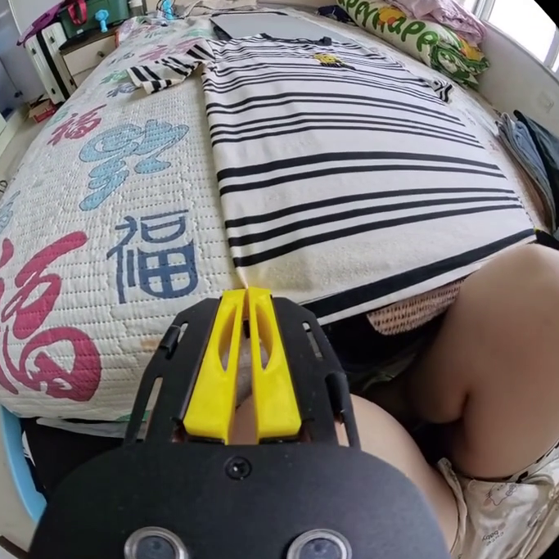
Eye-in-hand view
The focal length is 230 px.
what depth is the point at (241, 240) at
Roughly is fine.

It's about 24 cm away.

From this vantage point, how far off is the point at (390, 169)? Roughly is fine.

32 cm from the camera.

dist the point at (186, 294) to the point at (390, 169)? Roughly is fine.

It's about 34 cm.

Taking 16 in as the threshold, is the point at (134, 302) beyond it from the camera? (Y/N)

N

